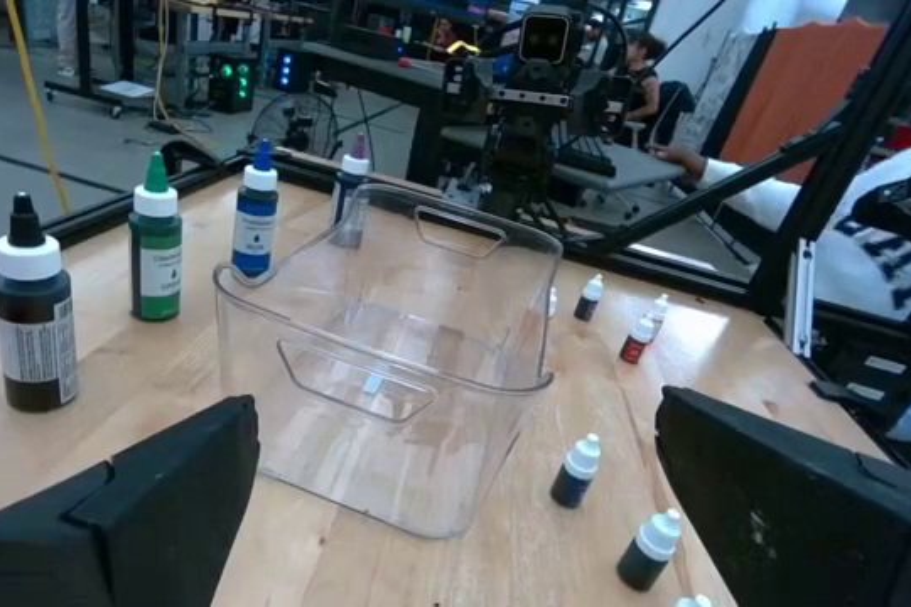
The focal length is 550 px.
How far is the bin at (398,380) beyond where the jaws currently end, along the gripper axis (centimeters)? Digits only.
11.5

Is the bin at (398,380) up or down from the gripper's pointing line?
down

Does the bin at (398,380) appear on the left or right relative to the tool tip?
left

